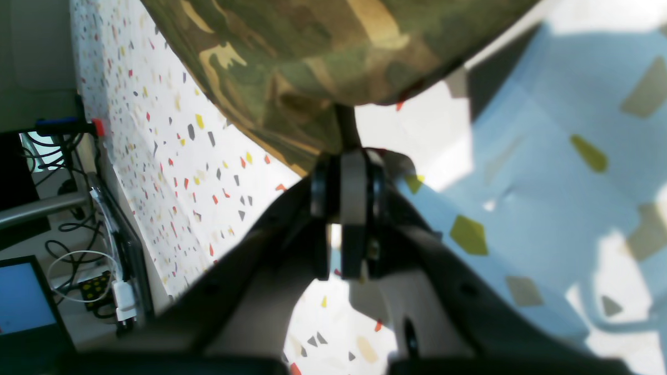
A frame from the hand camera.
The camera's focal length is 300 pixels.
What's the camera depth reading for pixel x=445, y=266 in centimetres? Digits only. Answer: 6.8
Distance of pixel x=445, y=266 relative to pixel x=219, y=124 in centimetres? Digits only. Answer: 20.7
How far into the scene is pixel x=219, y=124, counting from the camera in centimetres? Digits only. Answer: 23.0
